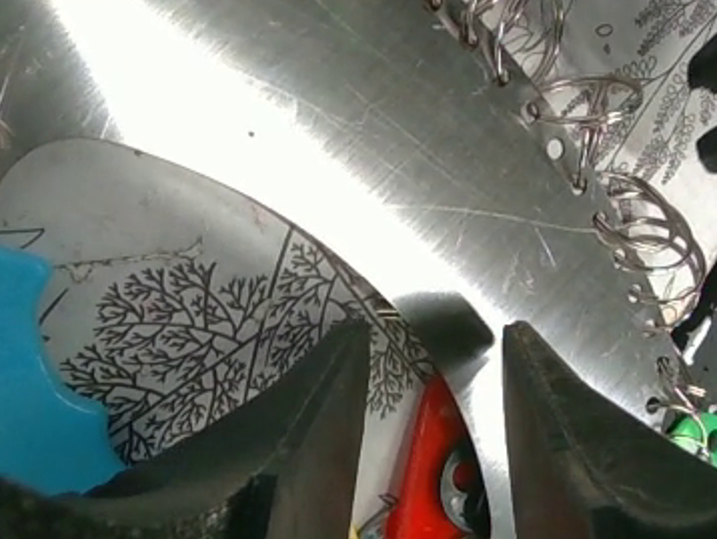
depth of the point at 41,147
I need it in millimetres.
About 124 millimetres from the camera.
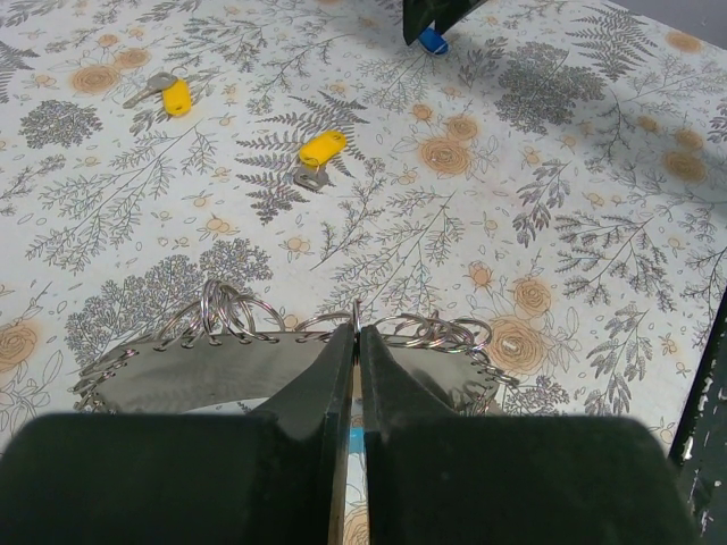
depth of the point at 608,241
I need it in millimetres.
About 340 millimetres from the camera.
